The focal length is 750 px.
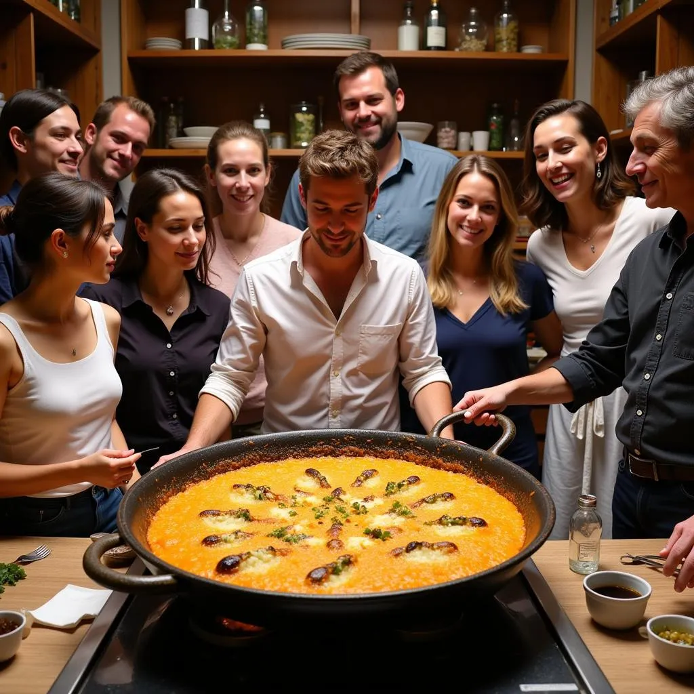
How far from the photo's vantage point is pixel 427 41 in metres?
4.22

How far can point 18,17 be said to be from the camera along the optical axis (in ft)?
10.7

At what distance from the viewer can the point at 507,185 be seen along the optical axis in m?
2.77

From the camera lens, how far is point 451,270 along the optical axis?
285 centimetres

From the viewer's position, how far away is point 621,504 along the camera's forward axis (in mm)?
2057

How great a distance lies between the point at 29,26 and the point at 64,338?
1917 mm

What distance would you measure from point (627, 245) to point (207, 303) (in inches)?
60.7

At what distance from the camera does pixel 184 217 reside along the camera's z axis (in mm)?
2535

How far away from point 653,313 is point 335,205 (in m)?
0.90

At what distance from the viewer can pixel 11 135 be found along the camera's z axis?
8.80 feet

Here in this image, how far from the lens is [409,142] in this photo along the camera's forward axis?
11.5ft

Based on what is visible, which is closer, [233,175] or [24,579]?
[24,579]

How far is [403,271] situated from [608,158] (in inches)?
41.9

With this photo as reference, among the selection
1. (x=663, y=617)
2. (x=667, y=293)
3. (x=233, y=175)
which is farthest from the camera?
(x=233, y=175)

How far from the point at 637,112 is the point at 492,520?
1.06 metres

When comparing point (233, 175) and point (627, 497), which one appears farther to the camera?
point (233, 175)

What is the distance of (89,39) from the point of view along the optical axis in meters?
4.04

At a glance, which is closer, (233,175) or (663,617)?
(663,617)

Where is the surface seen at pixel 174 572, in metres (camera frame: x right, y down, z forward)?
(-0.26, 0.34, 1.14)

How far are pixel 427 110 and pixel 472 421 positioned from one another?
3.14 m

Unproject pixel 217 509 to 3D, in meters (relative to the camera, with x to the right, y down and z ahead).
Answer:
(-0.28, 0.36, 1.66)

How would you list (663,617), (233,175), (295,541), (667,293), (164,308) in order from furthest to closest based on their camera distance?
1. (233,175)
2. (164,308)
3. (667,293)
4. (295,541)
5. (663,617)

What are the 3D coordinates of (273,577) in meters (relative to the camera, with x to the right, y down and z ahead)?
(-0.13, 0.41, 1.35)
